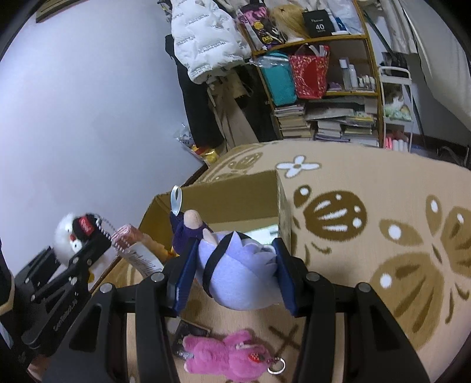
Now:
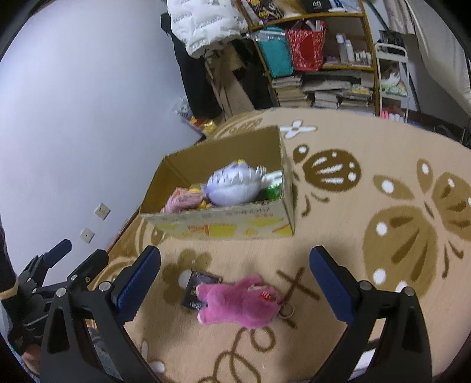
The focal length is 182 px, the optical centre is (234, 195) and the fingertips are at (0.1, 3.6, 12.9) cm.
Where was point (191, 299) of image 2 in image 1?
[178, 347]
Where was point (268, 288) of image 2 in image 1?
[258, 347]
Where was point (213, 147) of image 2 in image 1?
[206, 190]
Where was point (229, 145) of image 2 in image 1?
[223, 189]
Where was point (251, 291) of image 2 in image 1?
[239, 349]
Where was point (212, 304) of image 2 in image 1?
[198, 358]
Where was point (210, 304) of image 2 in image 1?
[196, 358]
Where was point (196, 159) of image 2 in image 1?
[189, 200]
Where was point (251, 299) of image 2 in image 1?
[238, 358]
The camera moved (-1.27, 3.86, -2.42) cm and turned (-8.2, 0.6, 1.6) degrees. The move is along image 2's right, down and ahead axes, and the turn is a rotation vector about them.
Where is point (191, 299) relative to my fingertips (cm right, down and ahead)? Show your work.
Same point in image 1: (178, 347)
Lens distortion: too large to triangulate
Depth by eye: about 24.2 cm
Right of the camera: about -6.7 cm
Down from the camera: about 16.0 cm
From the fingertips = (right, down, depth) - fingertips = (-6.7, 16.0, 24.2) - (0.1, 3.6, 12.9) = (-6.8, 12.4, 11.3) cm
Between the fingers? no
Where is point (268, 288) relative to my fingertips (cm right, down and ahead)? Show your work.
Same point in image 1: (258, 347)
Lens distortion: too large to triangulate
Depth by eye: about 20.9 cm
Right of the camera: about 4.4 cm
Down from the camera: about 12.0 cm
From the fingertips = (right, down, depth) - fingertips = (4.4, 12.0, 20.9) - (0.1, 3.6, 12.9) = (4.3, 8.4, 8.0) cm
Between the fingers? no
